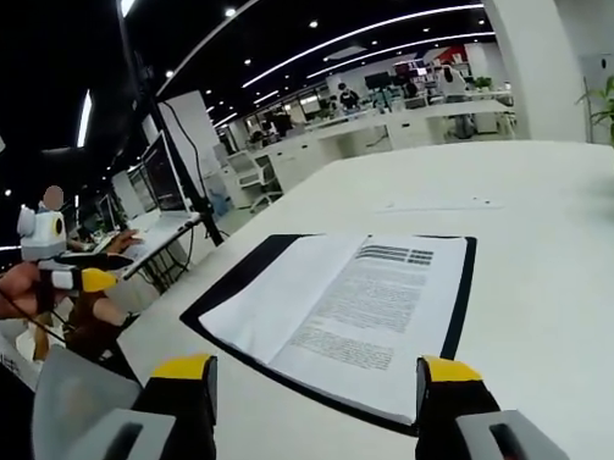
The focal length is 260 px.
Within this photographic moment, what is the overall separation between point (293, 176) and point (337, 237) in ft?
8.37

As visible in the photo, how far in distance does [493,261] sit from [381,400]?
0.839ft

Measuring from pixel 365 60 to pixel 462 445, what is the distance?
703.6 cm

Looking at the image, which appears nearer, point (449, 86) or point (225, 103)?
point (449, 86)

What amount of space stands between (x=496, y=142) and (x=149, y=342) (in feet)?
4.17

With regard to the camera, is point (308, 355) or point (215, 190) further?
point (215, 190)

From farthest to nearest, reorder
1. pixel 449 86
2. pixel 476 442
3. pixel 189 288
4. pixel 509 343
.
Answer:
pixel 449 86, pixel 189 288, pixel 509 343, pixel 476 442

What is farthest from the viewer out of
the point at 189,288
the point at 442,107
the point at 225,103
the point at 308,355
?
the point at 225,103

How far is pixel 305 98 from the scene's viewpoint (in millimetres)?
5547

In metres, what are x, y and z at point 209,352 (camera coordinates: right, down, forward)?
(-0.154, 0.188, 0.351)

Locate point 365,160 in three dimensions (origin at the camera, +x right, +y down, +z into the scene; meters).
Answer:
(0.253, -0.305, 1.078)

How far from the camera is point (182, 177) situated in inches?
28.78

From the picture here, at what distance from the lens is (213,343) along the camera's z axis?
0.37 m

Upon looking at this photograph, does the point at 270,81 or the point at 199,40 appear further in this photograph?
the point at 270,81

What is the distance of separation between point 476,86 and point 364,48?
2869 mm

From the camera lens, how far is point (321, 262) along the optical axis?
0.46 metres

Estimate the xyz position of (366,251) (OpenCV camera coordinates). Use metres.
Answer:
(0.102, 0.037, 0.432)

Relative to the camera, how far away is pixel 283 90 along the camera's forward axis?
5600mm

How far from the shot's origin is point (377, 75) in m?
4.94

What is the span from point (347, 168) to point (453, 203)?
0.59 meters

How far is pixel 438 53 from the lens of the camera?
16.979 ft

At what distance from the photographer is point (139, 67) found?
58.3 cm

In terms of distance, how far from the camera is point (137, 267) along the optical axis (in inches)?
20.84
